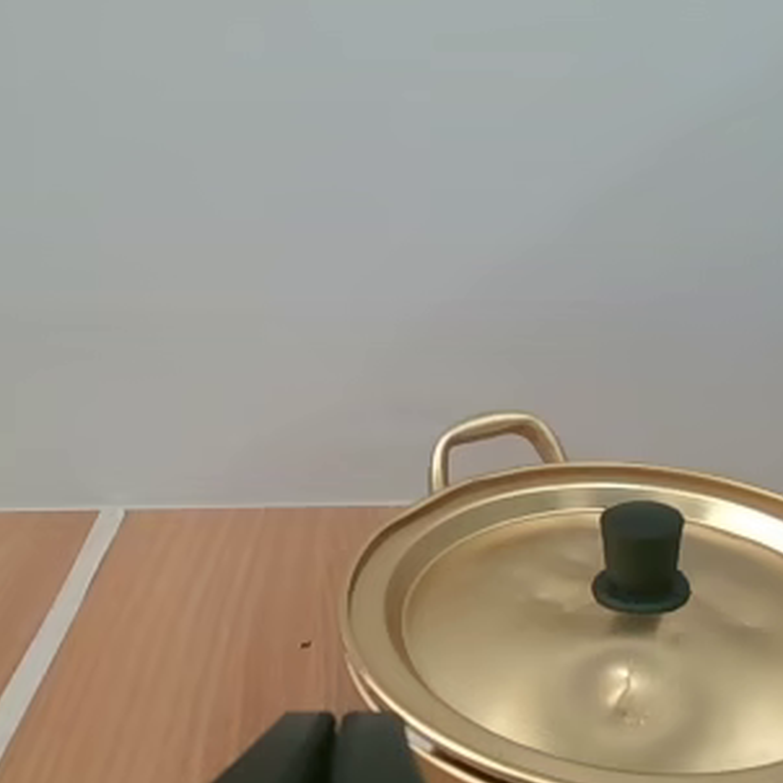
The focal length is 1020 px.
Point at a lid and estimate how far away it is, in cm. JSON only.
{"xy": [641, 639], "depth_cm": 27.5}
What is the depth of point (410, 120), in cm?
41.8
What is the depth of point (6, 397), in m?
0.474
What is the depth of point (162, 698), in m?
0.375
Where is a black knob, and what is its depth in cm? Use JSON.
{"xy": [641, 579], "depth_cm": 28.3}
